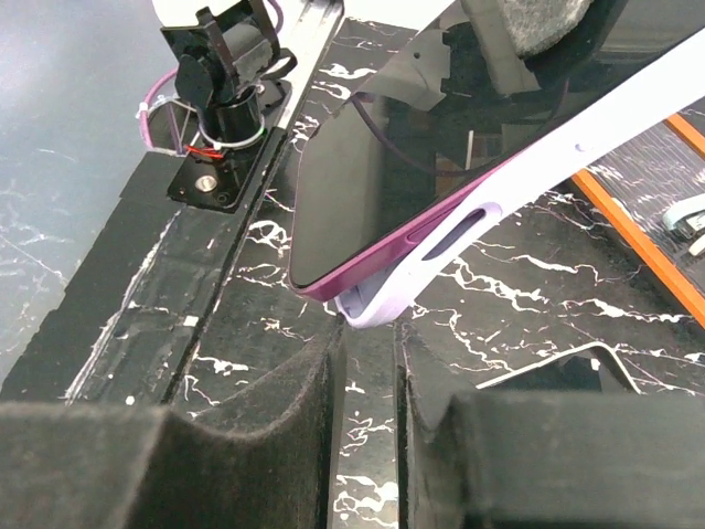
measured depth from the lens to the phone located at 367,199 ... 4.8in.
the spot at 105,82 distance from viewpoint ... 22.6in.
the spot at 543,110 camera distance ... 3.5in.
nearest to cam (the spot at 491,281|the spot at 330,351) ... The spot at 330,351.
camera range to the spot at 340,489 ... 13.4in.
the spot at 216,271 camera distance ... 17.3in.
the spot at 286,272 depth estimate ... 17.2in.
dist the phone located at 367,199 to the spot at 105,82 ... 22.4in.
